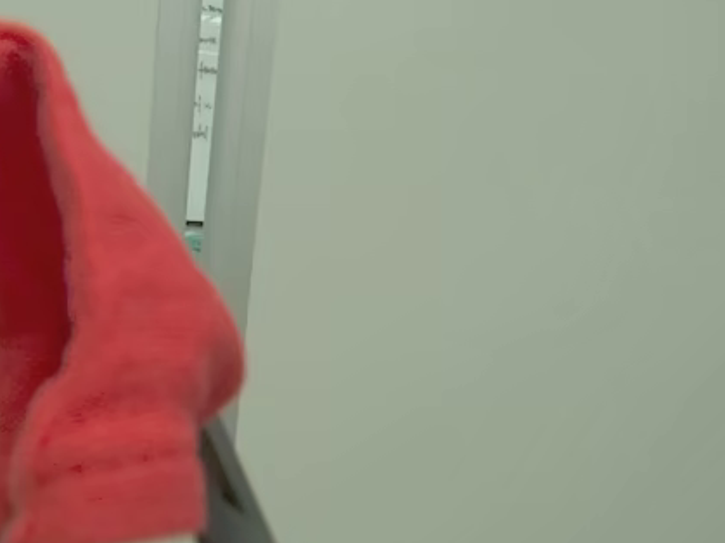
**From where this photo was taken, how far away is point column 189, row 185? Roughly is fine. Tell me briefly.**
It's about 0.60 metres away.

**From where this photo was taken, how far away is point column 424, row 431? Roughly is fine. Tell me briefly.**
It's about 0.71 metres away.

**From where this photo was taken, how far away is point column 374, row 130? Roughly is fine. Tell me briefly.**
It's about 0.67 metres away.

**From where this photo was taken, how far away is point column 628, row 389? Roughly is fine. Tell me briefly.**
It's about 0.81 metres away.

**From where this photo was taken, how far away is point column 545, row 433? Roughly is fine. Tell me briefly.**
It's about 0.77 metres away.

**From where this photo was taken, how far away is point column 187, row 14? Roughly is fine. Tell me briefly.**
It's about 0.59 metres away.

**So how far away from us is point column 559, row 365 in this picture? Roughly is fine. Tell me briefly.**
Point column 559, row 365 sits about 0.77 metres away.

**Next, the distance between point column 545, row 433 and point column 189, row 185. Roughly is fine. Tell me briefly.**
That's roughly 0.38 metres.

